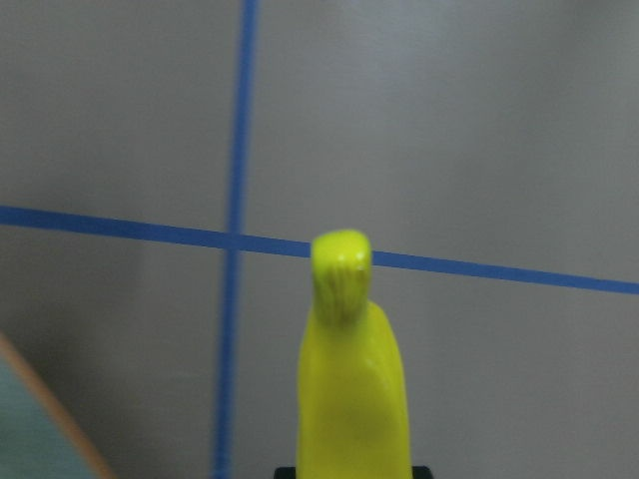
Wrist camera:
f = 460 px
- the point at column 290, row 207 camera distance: 12.0 in
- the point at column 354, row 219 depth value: 12.6 in
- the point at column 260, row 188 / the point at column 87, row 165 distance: 4.0 in
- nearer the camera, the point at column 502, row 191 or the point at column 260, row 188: The point at column 260, row 188
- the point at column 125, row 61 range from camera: 11.0 in
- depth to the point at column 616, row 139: 16.2 in
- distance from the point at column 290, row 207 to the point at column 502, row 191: 6.9 in
